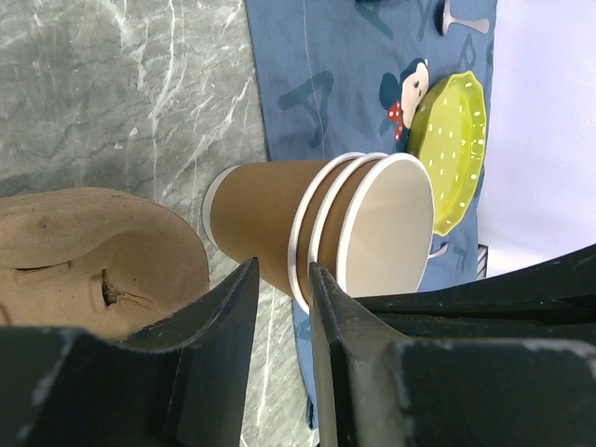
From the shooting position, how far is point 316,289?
0.365 feet

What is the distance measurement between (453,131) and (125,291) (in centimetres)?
42.4

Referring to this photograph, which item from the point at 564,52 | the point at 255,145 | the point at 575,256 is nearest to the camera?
the point at 575,256

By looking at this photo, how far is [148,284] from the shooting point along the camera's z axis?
15.8 centimetres

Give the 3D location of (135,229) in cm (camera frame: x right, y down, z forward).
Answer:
(-5.9, 0.1, 13.3)

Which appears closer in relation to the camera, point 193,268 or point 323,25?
point 193,268

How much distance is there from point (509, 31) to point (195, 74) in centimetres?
51.1

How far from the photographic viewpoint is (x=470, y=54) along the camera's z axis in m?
0.456

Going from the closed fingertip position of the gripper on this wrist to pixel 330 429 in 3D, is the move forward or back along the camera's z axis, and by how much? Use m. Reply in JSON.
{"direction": "back", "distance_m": 0.078}

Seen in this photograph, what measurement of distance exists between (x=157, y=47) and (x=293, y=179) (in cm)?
10.3

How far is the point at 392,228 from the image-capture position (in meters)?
0.212

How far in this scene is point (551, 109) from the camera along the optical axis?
0.528m

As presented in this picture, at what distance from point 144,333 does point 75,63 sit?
0.150 metres

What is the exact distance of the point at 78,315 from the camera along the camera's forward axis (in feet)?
0.540

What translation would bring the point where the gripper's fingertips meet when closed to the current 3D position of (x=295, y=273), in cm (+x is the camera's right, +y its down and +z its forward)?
(0.5, 0.3, 1.0)

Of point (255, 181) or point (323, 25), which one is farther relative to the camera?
point (323, 25)

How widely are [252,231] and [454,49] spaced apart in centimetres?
37.7

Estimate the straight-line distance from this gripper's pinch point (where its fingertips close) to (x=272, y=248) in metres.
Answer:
0.022

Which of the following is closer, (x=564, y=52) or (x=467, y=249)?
(x=564, y=52)

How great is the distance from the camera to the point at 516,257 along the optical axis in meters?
0.667

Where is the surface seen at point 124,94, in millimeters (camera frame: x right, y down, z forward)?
(-87, -66, 183)

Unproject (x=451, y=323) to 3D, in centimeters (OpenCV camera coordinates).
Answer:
(5.3, 3.4, 12.5)

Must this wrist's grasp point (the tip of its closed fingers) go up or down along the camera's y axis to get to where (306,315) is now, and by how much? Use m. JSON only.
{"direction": "down", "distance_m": 0.063}

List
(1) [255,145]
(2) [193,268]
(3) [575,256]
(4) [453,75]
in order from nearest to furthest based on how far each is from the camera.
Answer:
(3) [575,256] → (2) [193,268] → (1) [255,145] → (4) [453,75]

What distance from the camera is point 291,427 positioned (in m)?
0.355

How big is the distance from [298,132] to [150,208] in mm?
157

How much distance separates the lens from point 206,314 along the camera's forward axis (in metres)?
0.089
